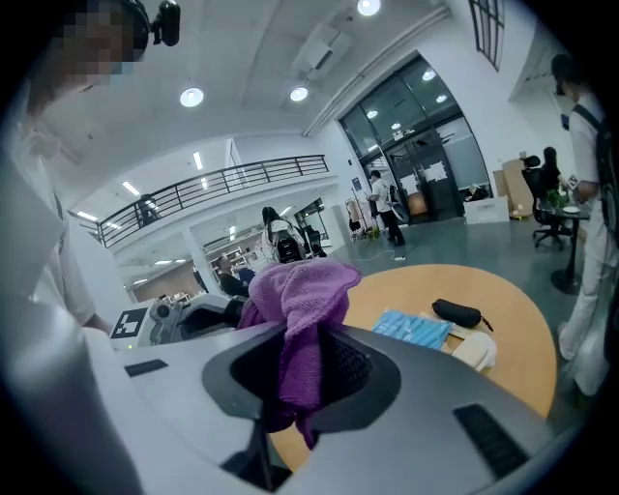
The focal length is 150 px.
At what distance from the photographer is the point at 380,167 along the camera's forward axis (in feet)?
12.735

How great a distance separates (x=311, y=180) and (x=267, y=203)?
64.91 inches

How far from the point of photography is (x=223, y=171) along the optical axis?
366.9 centimetres

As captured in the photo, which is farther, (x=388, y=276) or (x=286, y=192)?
(x=286, y=192)

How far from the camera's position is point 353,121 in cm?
373.3

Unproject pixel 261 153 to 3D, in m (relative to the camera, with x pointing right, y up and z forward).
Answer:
(-1.425, 3.133, 4.101)

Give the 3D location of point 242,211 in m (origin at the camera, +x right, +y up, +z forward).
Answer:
(-1.768, 1.086, 3.806)

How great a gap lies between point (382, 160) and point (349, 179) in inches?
48.54

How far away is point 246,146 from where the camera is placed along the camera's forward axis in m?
3.906

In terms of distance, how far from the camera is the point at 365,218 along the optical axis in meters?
4.382

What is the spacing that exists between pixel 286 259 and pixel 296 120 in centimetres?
531.2

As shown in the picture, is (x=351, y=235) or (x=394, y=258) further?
(x=351, y=235)

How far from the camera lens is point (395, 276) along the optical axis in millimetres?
736

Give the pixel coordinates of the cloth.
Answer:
(302, 289)

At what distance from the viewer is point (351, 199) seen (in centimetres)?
468.5

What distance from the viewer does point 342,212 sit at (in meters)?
5.269

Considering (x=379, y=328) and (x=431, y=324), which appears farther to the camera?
(x=379, y=328)

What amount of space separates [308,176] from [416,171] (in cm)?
319.5
